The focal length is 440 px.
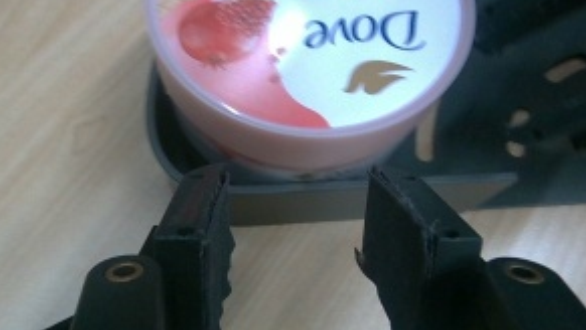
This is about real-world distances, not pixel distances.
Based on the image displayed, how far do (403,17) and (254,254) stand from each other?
0.101 m

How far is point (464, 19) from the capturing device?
0.134 metres

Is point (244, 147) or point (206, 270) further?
point (244, 147)

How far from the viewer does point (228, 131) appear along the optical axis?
0.404ft

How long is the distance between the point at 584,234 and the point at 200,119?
0.167 meters

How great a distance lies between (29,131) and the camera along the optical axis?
0.183 m

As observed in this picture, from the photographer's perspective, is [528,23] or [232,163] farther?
[528,23]

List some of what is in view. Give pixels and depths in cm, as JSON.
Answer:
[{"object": "jar", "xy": [305, 45], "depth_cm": 12.5}]

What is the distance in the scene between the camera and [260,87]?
0.120 m

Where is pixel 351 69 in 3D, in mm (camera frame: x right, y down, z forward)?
(16, -26, 124)

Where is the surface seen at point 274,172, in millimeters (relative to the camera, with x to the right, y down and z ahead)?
(-6, 2, 136)

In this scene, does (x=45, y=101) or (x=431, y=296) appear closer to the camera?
(x=431, y=296)

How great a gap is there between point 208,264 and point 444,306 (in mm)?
38

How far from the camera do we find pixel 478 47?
18.6 cm

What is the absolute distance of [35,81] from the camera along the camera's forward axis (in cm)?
19.3

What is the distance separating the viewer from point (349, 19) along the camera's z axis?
0.130 m

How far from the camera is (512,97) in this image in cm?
21.1

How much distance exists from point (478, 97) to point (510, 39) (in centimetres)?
3.3
